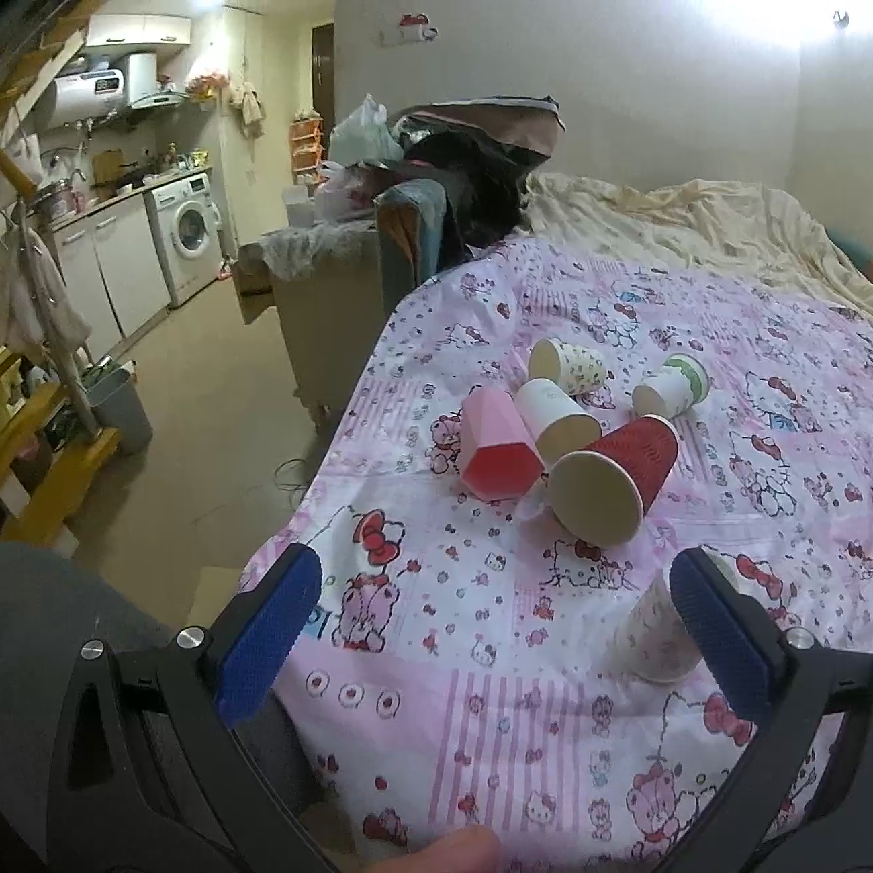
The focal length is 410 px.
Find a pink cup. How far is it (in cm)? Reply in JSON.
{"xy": [500, 465], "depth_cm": 33.4}
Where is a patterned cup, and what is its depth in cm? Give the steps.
Pixel: (575, 368)
Edge pixels: (530, 355), (605, 380)
Size in pixels = sqrt((605 - 530)**2 + (380 - 355)**2) = 79 px
True size ~ 9.3 cm
Distance from the camera = focal length * true size / size in pixels = 410 * 9.3 / 79 = 48.3 cm
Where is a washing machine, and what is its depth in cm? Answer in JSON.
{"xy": [183, 216], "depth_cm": 184.7}
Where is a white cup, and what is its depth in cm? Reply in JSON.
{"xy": [653, 644], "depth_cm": 21.6}
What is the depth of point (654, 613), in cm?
21.6
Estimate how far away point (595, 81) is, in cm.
122.2
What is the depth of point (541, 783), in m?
0.169
